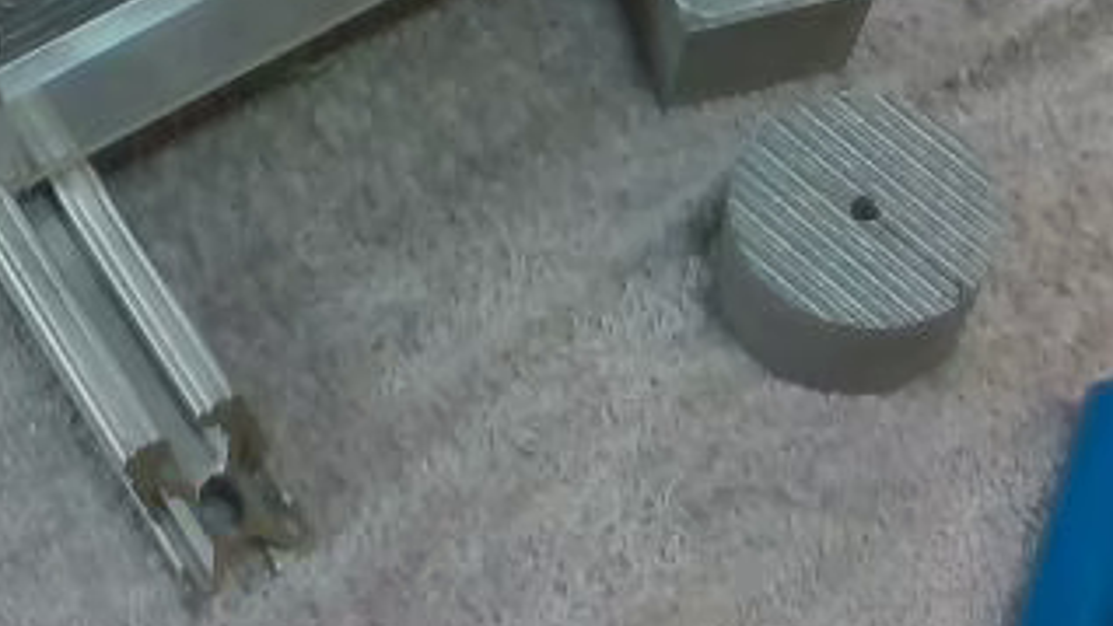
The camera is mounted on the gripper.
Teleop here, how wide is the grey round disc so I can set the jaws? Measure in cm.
5 cm.
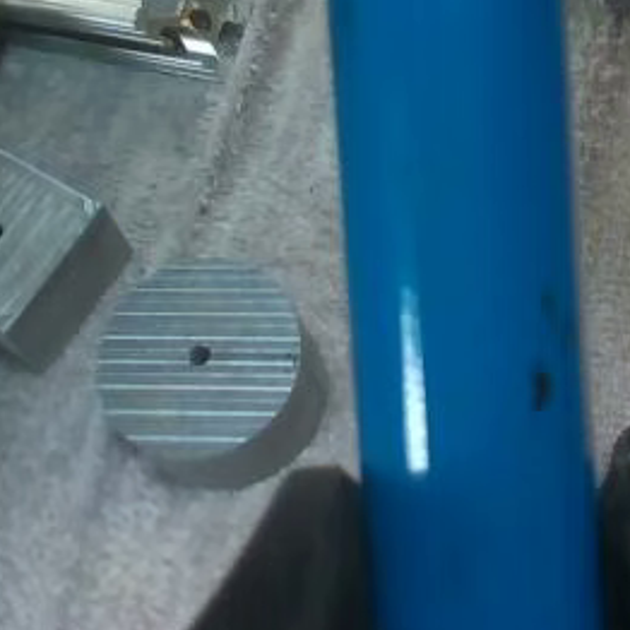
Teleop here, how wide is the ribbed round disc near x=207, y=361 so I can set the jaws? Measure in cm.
5 cm.
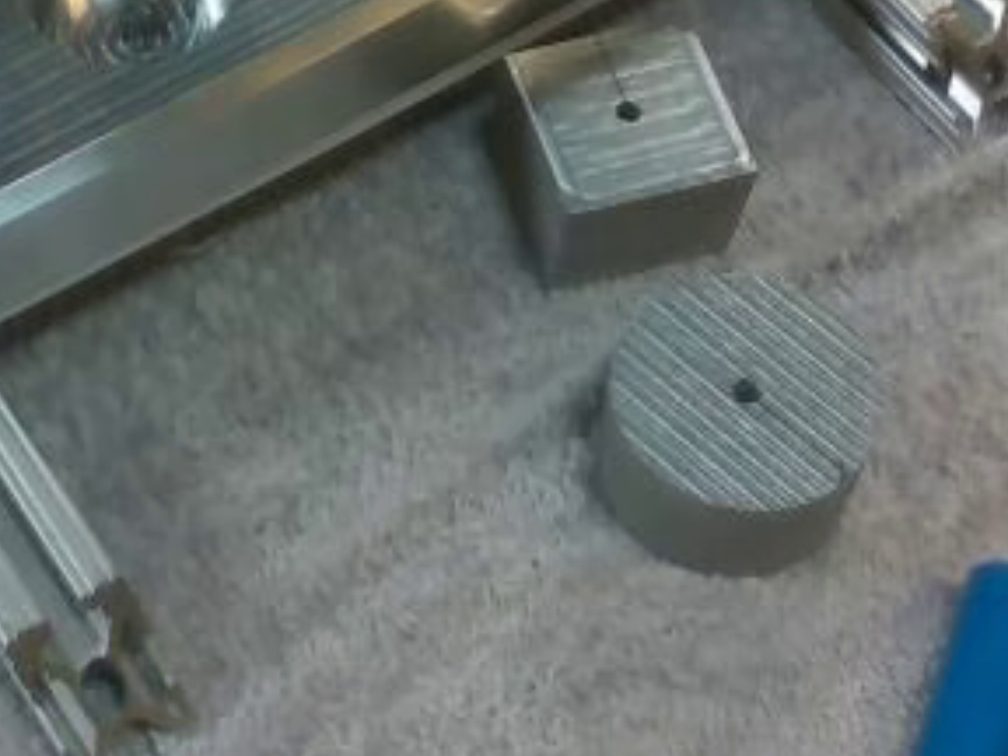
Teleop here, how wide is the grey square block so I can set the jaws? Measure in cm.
5 cm.
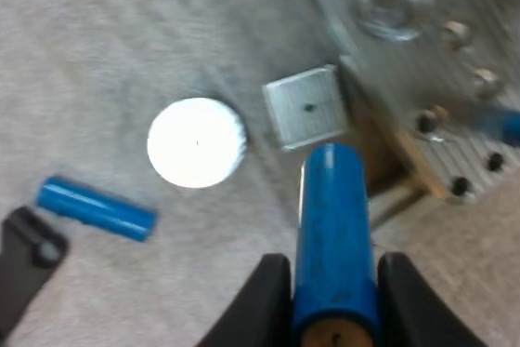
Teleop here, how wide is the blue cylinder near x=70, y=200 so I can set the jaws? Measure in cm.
2 cm.
